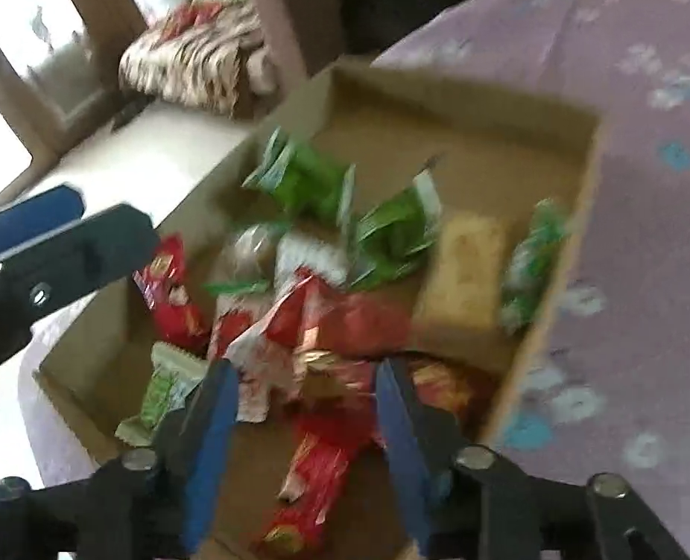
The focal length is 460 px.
In the real scene, point (490, 317) and point (473, 400) are separated by 4.2 centimetres, point to point.
In this photo, of point (204, 272) and point (324, 444), the one closer to the camera is point (324, 444).
Between point (352, 252) and point (237, 469), the one that comes first in depth is point (237, 469).
In this image, the depth of point (482, 245) is roughly 22.3 centimetres.
The distance from the camera to point (490, 317) is 20.2 centimetres.
